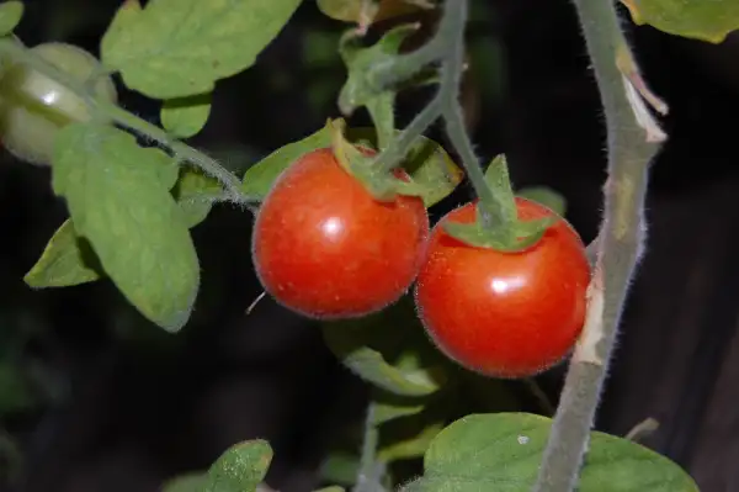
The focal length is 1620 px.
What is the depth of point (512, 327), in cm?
25.8
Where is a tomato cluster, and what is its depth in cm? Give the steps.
Location: (400, 252)
Endpoints: (258, 217), (583, 321)
Size in pixels = sqrt((583 - 258)**2 + (321 - 217)**2) = 341 px
Actual size ~ 5.4 cm
Depth = focal length * actual size / size in pixels = 1620 * 5.4 / 341 = 25.7 cm
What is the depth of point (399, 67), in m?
0.242
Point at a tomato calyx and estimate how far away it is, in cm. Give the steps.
Location: (500, 217)
Endpoints: (485, 172), (525, 248)
Size in pixels = sqrt((525 - 485)**2 + (248 - 172)**2) = 86 px
Actual size ~ 1.4 cm
Depth = focal length * actual size / size in pixels = 1620 * 1.4 / 86 = 26.4 cm
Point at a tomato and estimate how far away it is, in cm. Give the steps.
Location: (504, 297)
Endpoints: (416, 303), (585, 291)
Size in pixels = sqrt((585 - 416)**2 + (303 - 291)**2) = 169 px
Actual size ~ 2.7 cm
Depth = focal length * actual size / size in pixels = 1620 * 2.7 / 169 = 25.9 cm
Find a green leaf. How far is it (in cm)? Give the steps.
Location: (129, 220)
Endpoints: (75, 123), (186, 321)
Size in pixels = sqrt((186 - 75)**2 + (321 - 123)**2) = 227 px
Actual size ~ 3.6 cm
Depth = focal length * actual size / size in pixels = 1620 * 3.6 / 227 = 25.7 cm
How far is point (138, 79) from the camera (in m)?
0.276
